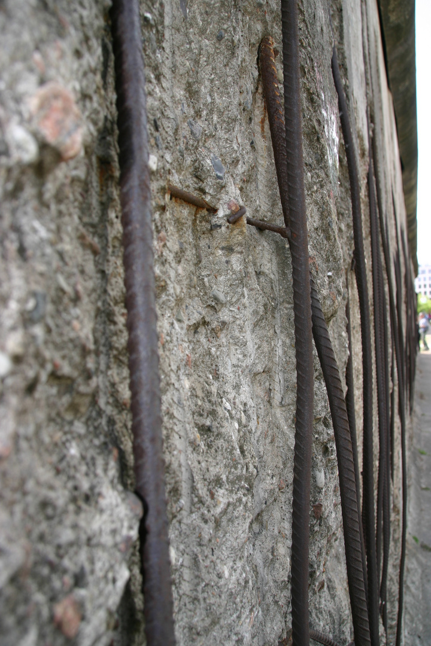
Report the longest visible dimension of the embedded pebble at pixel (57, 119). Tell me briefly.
Estimated 28 millimeters.
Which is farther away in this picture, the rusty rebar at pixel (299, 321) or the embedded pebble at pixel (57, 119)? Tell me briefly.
Farther: the rusty rebar
